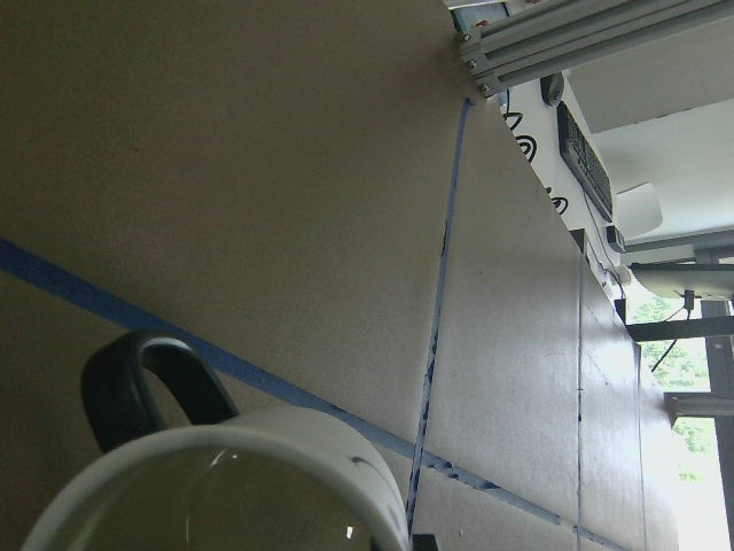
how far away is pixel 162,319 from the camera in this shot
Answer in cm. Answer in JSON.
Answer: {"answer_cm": 22.7}
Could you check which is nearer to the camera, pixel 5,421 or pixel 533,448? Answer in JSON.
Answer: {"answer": "pixel 5,421"}
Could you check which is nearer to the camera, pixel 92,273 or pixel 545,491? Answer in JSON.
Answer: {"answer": "pixel 92,273"}
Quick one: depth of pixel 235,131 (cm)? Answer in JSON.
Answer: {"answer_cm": 27.3}
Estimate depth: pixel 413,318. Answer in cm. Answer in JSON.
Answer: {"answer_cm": 39.2}
